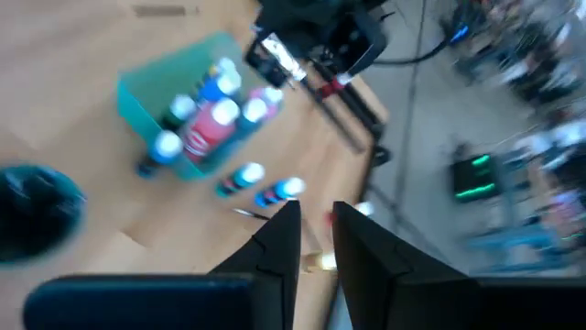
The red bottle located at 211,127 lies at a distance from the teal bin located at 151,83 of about 16.8cm.
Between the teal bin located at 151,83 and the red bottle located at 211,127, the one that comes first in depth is the red bottle.
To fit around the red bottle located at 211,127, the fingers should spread 4.7cm.
